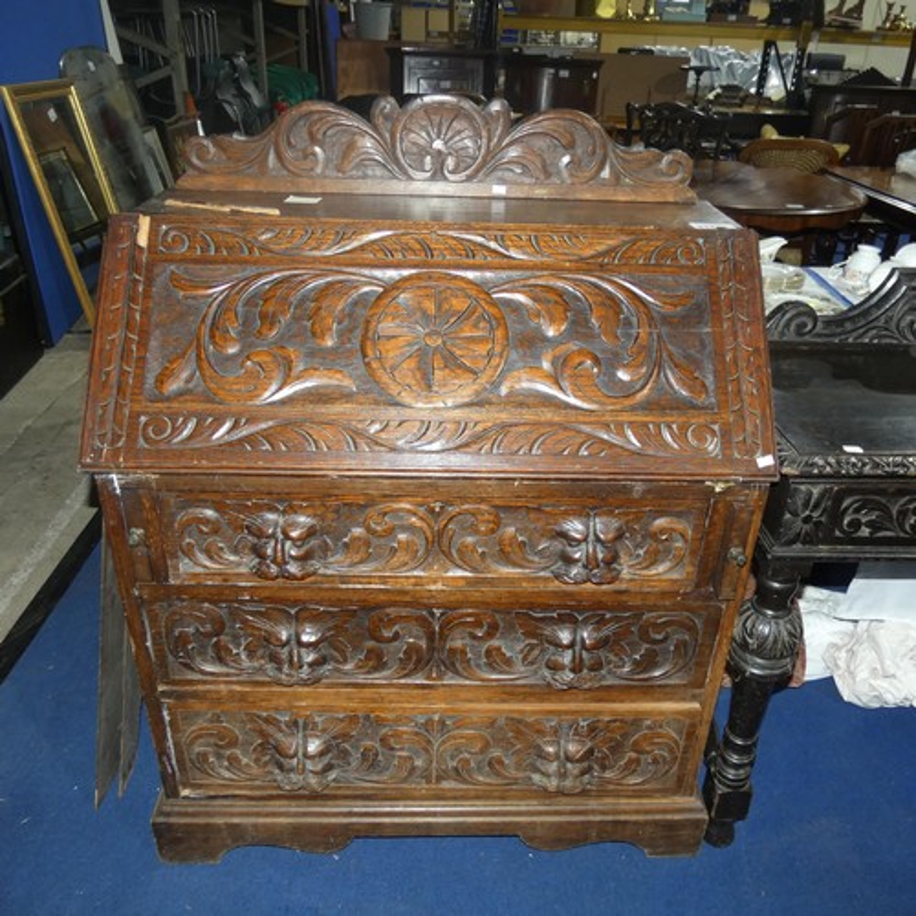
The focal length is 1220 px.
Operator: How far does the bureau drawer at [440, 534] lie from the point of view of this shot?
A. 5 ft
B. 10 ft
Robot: A
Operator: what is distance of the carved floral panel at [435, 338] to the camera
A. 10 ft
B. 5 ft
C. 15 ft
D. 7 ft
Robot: B
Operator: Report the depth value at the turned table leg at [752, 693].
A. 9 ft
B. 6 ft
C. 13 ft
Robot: B
